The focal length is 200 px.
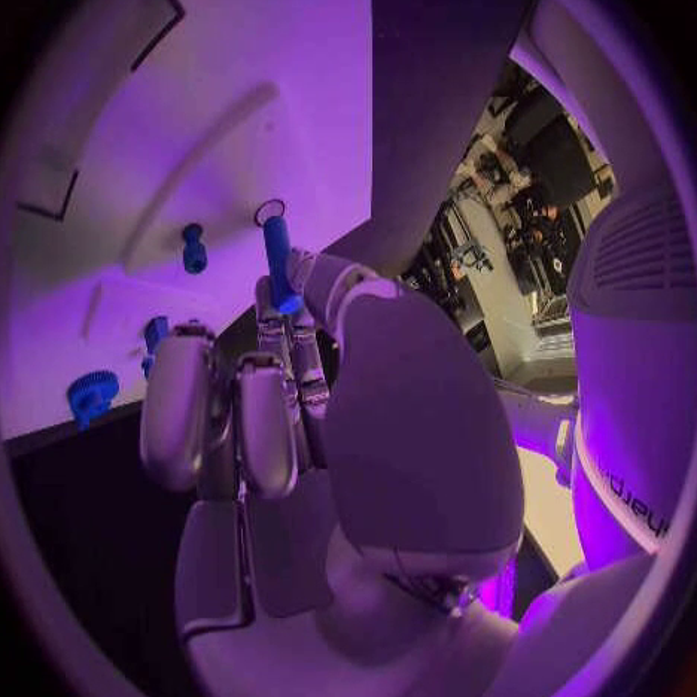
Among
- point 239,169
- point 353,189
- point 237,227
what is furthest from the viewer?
point 353,189

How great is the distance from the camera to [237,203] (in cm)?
9.3

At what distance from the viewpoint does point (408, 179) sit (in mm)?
182

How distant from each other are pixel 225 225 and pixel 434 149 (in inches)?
7.66

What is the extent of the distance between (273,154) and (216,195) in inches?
1.36

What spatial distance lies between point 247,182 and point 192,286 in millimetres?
83

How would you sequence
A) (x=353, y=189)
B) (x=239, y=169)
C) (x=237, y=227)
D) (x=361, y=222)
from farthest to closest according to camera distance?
(x=361, y=222) → (x=353, y=189) → (x=237, y=227) → (x=239, y=169)

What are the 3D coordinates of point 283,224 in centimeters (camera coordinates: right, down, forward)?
(-4.2, -6.5, 11.8)

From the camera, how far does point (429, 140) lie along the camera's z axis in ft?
0.452

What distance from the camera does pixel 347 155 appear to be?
0.116m

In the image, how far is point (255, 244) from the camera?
5.35 inches

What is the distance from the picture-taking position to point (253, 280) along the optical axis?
181mm

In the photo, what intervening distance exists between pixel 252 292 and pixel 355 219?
0.422 ft

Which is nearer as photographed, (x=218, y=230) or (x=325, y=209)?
(x=218, y=230)

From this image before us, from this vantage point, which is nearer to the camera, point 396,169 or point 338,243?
point 396,169

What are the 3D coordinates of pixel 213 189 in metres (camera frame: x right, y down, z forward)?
(-0.068, -0.064, 0.075)

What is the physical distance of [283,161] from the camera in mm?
91

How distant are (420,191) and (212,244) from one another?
23.7 centimetres

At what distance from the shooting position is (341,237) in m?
0.219

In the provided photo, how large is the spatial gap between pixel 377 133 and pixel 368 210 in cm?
8.9

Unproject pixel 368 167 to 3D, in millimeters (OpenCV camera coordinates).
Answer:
(17, -118, 138)

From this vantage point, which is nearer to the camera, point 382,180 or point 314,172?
point 314,172

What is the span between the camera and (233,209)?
0.094 metres
